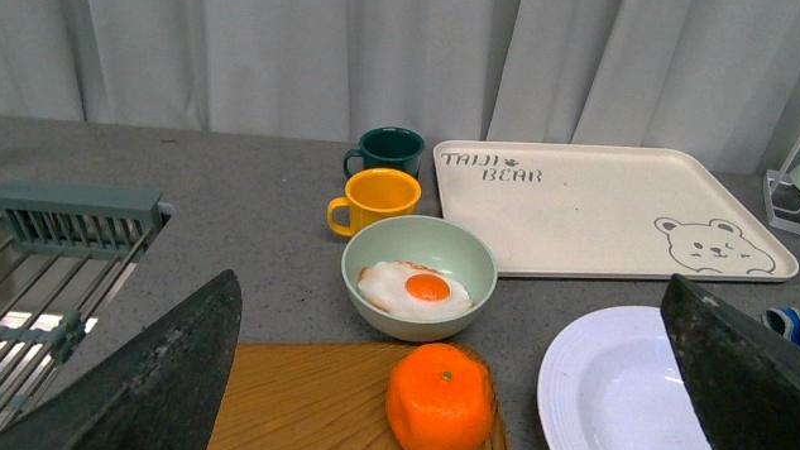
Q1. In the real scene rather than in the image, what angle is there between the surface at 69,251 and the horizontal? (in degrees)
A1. 10

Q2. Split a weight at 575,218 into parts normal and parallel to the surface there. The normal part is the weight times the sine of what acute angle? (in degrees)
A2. 89

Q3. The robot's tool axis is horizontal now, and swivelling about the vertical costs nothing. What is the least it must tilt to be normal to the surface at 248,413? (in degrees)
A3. 89

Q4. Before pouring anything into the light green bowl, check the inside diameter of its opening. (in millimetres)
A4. 125

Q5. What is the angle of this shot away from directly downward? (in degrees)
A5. 53

